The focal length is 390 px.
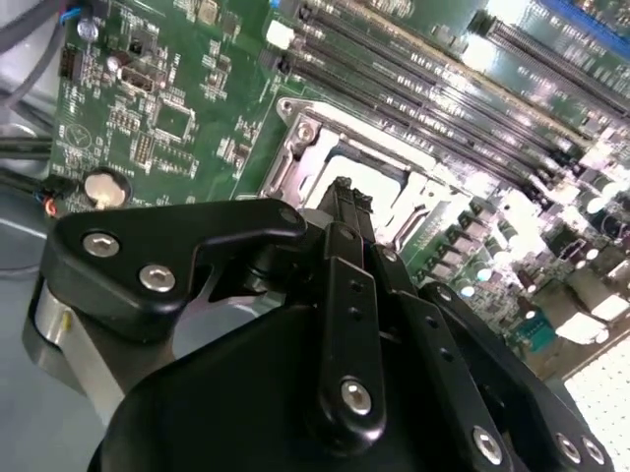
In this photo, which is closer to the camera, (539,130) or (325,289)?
(325,289)

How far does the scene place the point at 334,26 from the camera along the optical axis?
0.509ft

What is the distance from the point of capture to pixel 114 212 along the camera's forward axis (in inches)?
3.22

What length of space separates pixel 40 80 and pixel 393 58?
16.7 centimetres

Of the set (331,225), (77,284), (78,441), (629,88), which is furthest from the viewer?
(629,88)

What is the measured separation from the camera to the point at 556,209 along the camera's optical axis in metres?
0.184

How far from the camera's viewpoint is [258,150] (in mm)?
190

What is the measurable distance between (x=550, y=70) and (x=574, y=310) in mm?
129

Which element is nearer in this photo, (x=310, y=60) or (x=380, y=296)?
(x=380, y=296)

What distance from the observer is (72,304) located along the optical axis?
0.071 m

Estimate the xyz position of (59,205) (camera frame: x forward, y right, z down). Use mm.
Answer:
(207, -136, -16)

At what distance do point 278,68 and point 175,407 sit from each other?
134 millimetres

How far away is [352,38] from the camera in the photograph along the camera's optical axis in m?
0.159

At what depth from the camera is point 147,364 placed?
6.9cm

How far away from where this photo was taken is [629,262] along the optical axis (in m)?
0.205

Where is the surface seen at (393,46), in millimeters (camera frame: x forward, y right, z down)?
(160, 33, -77)

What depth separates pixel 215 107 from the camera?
179 mm

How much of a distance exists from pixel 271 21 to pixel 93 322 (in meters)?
0.138

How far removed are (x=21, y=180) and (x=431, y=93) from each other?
22.4 centimetres

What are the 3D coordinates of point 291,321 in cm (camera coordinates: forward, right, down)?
(8.3, -0.5, 1.9)

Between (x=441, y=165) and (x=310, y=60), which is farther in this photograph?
(x=441, y=165)

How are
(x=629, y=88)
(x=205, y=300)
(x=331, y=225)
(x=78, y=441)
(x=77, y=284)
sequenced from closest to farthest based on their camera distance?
(x=77, y=284) < (x=205, y=300) < (x=331, y=225) < (x=78, y=441) < (x=629, y=88)

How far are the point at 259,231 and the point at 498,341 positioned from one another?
71mm
